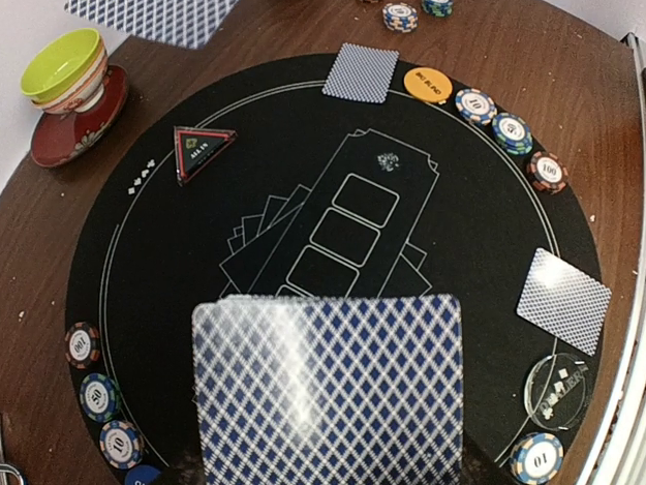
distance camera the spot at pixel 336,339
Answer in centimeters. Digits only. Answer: 7.1
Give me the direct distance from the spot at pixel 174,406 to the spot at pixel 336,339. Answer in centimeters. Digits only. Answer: 22.0
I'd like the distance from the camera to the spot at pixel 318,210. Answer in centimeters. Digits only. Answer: 27.4
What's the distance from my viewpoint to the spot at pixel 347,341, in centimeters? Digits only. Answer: 7.0
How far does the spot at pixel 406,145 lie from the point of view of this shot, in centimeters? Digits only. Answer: 29.0
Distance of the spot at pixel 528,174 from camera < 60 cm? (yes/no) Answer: Yes
